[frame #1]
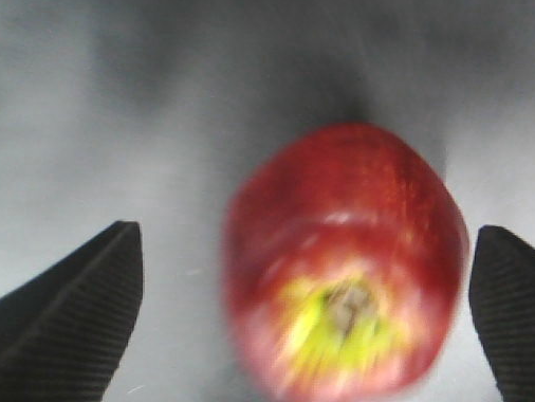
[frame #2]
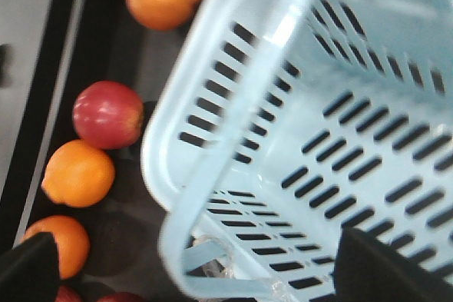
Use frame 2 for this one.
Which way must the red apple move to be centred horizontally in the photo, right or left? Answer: right
